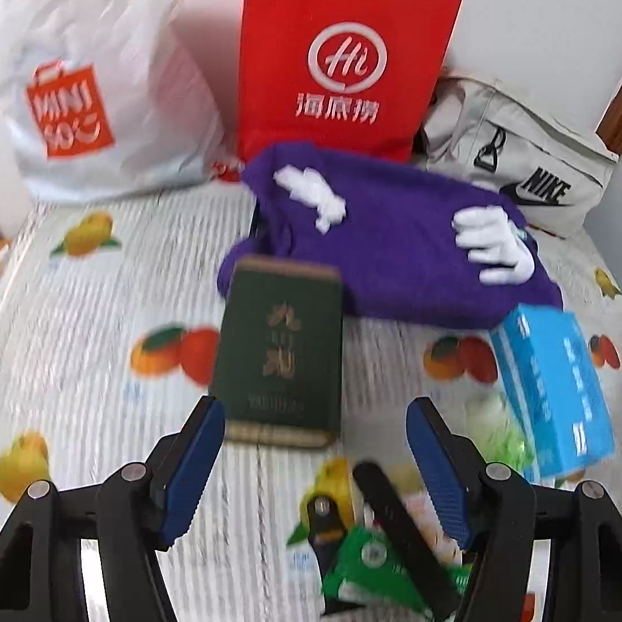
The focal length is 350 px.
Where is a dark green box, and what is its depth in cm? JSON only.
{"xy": [285, 357], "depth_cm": 20.6}
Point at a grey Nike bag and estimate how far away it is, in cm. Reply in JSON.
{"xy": [531, 170], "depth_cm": 37.6}
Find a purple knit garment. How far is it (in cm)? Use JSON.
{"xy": [395, 255], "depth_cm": 35.0}
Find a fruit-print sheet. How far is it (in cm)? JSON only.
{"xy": [95, 374], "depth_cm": 23.6}
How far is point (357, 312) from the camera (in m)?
0.30
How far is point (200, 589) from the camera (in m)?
0.17
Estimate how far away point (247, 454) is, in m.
0.23
